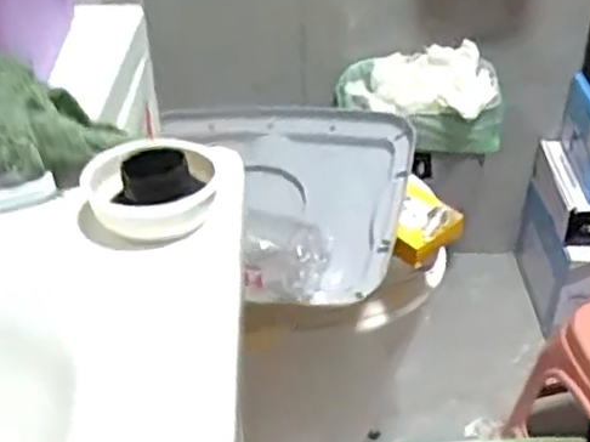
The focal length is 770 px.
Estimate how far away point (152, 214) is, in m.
0.379
